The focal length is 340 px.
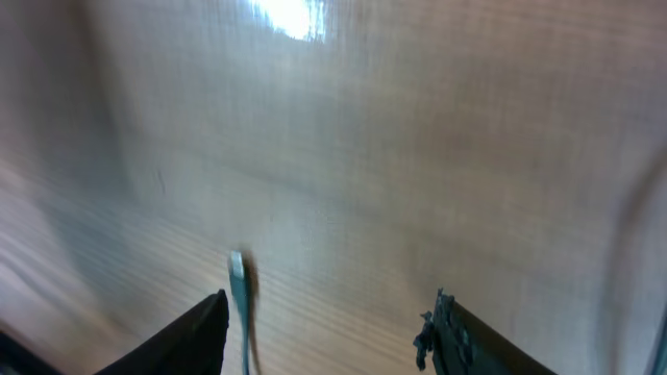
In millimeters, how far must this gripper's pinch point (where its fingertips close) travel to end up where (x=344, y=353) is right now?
94

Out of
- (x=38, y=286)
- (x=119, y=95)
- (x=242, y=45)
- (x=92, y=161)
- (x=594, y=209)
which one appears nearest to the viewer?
(x=594, y=209)

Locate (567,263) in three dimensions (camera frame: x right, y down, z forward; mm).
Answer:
(85, 27, 120)

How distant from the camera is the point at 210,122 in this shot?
16.3 centimetres

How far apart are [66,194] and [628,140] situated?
30.0 centimetres

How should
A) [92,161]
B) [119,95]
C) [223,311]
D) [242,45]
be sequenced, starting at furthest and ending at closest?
[92,161] > [119,95] > [242,45] > [223,311]

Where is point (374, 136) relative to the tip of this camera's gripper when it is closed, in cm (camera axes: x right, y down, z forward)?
(1.8, -5.4, 3.9)

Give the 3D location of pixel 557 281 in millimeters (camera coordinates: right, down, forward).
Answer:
(83, 35, 123)

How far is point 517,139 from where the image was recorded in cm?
11.5

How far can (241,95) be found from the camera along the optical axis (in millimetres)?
151

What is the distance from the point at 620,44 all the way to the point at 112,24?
21.1 centimetres

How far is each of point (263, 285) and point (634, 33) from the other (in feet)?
0.585

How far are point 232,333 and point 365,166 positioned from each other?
0.451 feet

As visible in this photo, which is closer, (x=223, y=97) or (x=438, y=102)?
(x=438, y=102)

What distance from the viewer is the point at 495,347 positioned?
0.208 feet

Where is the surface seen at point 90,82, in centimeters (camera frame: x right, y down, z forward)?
(-13.4, -5.8, 18.7)

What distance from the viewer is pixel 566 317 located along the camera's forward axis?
12.6 centimetres

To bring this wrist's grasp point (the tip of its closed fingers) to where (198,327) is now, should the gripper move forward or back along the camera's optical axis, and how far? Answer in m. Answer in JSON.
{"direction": "back", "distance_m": 0.021}

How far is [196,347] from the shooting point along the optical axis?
73mm

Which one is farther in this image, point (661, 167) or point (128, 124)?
point (128, 124)

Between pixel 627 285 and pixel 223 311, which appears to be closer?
pixel 223 311

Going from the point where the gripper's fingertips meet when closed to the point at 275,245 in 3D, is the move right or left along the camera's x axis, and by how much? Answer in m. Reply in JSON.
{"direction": "left", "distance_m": 0.027}

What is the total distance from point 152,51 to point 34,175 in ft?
0.503

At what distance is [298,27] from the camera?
0.132 m

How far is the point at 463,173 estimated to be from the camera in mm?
125

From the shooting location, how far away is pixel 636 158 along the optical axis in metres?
0.104

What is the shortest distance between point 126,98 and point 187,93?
0.141 ft
